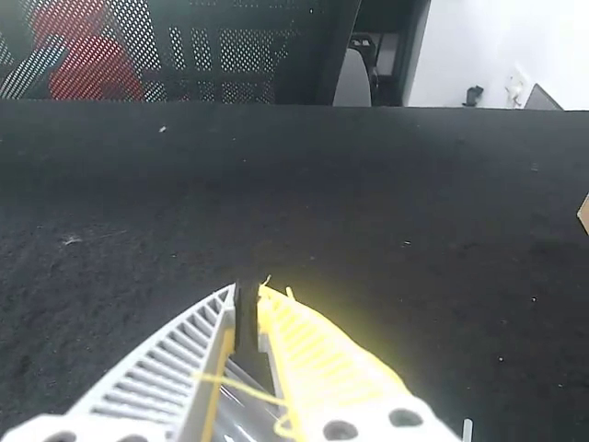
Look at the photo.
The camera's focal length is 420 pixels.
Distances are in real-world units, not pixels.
How far is pixel x=555, y=185 located from pixel x=548, y=312? No need to be exact. 14 cm
What distance is pixel x=174, y=354 from the camera at? No need to be exact. 10 cm
Which one is more distant from the lens: pixel x=555, y=185 or pixel x=109, y=277? pixel x=555, y=185
What is the distance between pixel x=246, y=282 and pixel x=174, y=354, measured point to point? No need to be exact. 16 cm
What depth does the camera see pixel x=564, y=231 at? No need to be exact. 30 cm
Which would the camera see as farther away: pixel x=246, y=282 or pixel x=551, y=376? pixel x=246, y=282
I'd like to know the distance between pixel x=109, y=277 and pixel x=564, y=231. No need to be exact. 31 cm
Where along the depth axis is pixel x=548, y=312, counting from the camera? No need to be exact. 24 cm
